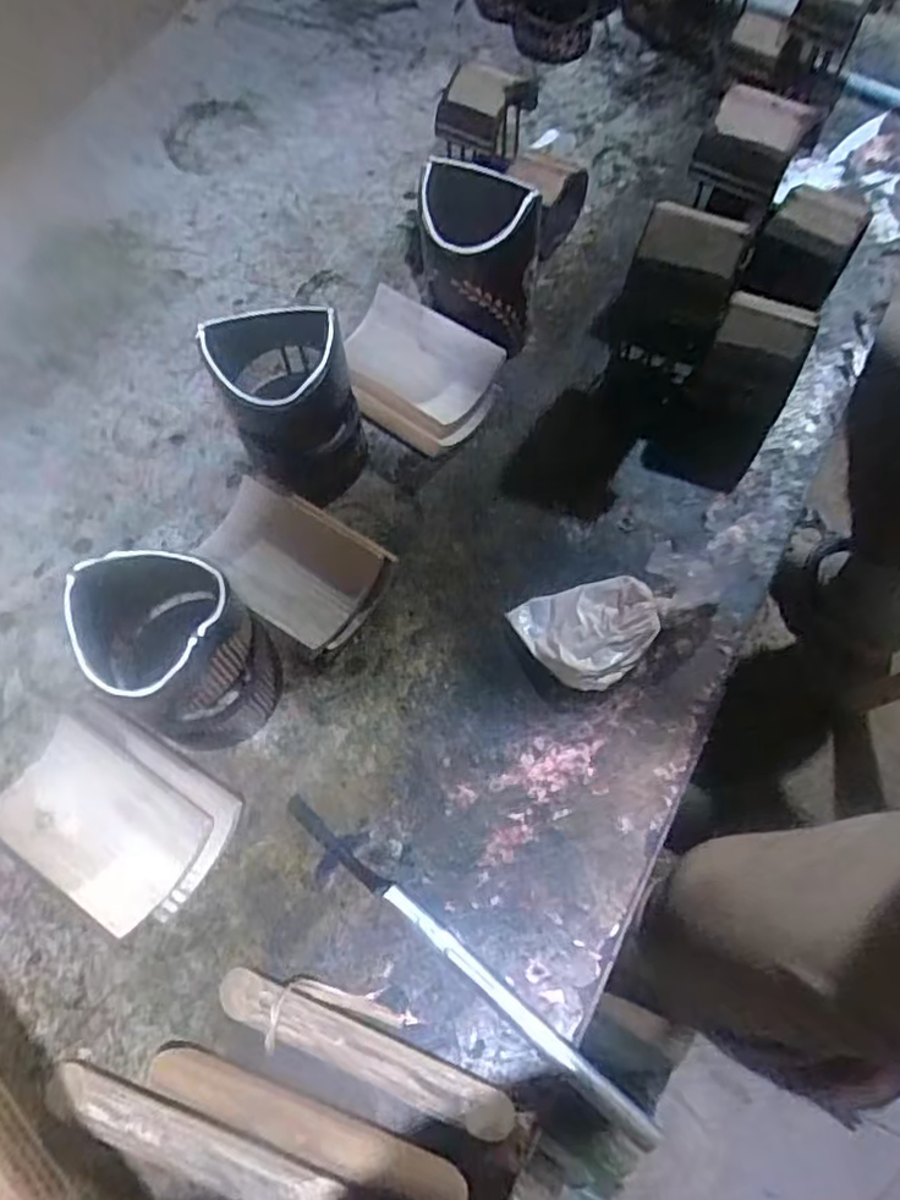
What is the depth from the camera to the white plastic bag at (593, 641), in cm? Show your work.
Edges: (519, 640), (657, 603)
Actual span parallel to the image plane ≈ 8.8 cm
Apparent span = √((657 - 519)² + (640 - 603)²) = 143 px
Focal length ≈ 760 px
Depth = focal length · actual span / apparent span = 760 · 8.8 / 143 = 46.8 cm
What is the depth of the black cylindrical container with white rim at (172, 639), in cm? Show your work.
Edges: (72, 650), (276, 650)
Actual span parallel to the image plane ≈ 11.3 cm
Apparent span = 276 - 72 = 204 px
Depth = focal length · actual span / apparent span = 760 · 11.3 / 204 = 42.1 cm
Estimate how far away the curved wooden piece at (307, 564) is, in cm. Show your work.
Edges: (221, 521), (369, 614)
Actual span parallel to the image plane ≈ 11.3 cm
Apparent span = √((369 - 221)² + (614 - 521)²) = 175 px
Depth = focal length · actual span / apparent span = 760 · 11.3 / 175 = 49.1 cm
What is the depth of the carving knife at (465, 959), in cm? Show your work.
Edges: (289, 800), (656, 1144)
Actual span parallel to the image plane ≈ 26.1 cm
Apparent span = √((656 - 289)² + (1144 - 800)²) = 503 px
Depth = focal length · actual span / apparent span = 760 · 26.1 / 503 = 39.4 cm
